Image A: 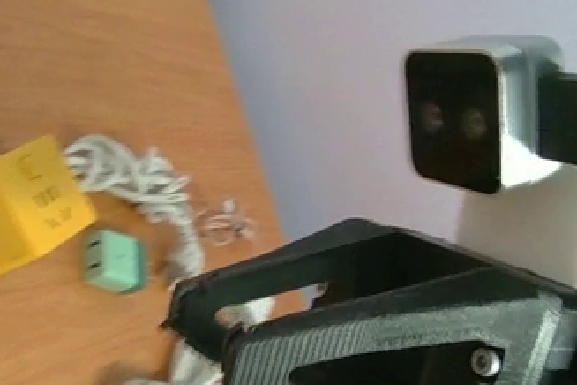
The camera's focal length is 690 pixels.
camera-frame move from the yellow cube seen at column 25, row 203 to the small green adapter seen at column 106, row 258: 3 centimeters to the right, 3 centimeters down and 14 centimeters forward
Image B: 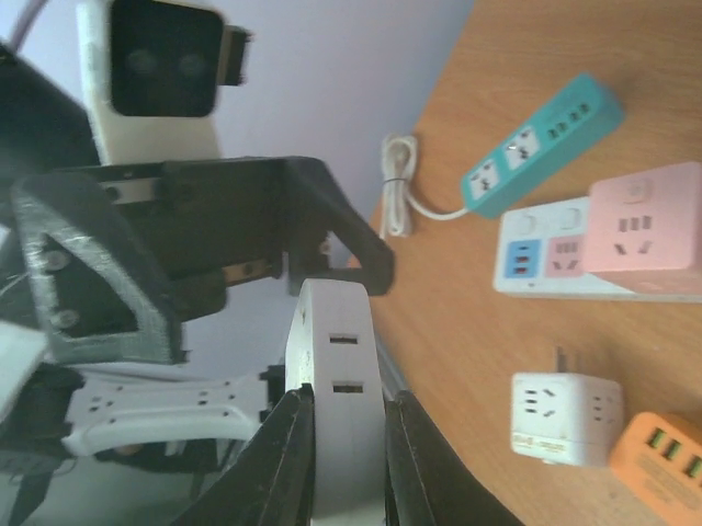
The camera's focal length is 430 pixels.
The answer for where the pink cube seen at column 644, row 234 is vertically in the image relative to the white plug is up.
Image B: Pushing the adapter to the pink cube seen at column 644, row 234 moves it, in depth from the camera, closer
